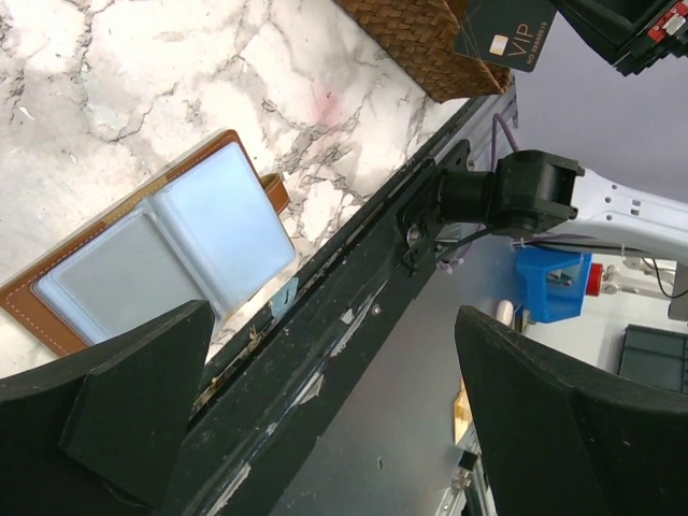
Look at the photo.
**From the camera's perspective, should a hand pushing the dark credit card near x=502, y=32 sideways toward the gripper start on its left or right side?
1. right 2. left**
1

**Which side of centre would the card holder near x=199, y=233 appear on in a copy of this photo wrongly mirrored left-to-right once, right or left?
1. left 2. right**
2

**Is it false that the dark credit card near x=502, y=32 sits right of the photo's centre?
1. yes 2. no**
2

